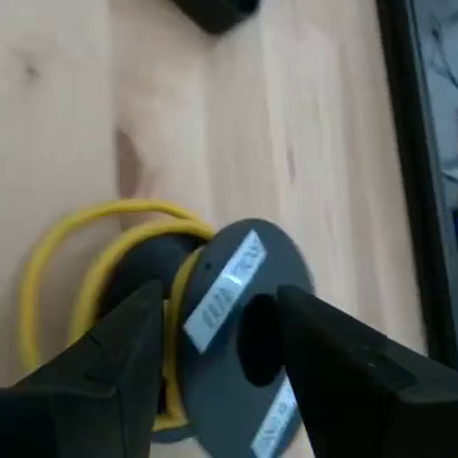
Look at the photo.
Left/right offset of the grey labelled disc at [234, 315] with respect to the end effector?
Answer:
0.1 in to the right
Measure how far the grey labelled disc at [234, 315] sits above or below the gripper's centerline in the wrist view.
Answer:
0.1 in down
